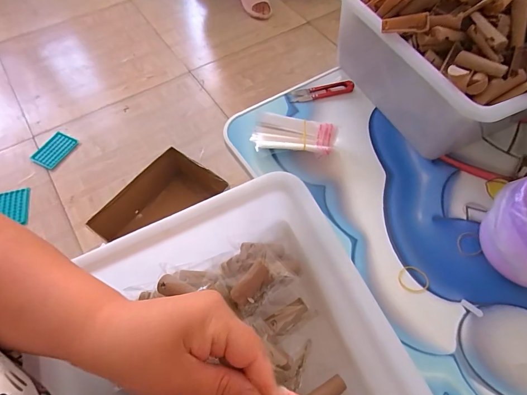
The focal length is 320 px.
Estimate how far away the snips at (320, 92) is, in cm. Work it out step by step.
Edges: (287, 99), (354, 85)
Physical size ≈ 10.5 cm
Size in the image = √((354 - 287)² + (99 - 85)²) = 68 px
Depth = focal length · physical size / size in the image = 320 · 10.5 / 68 = 49.4 cm
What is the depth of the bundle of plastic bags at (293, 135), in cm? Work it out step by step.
Edges: (254, 130), (336, 136)
Physical size ≈ 11.0 cm
Size in the image = √((336 - 254)² + (136 - 130)²) = 82 px
Depth = focal length · physical size / size in the image = 320 · 11.0 / 82 = 42.9 cm
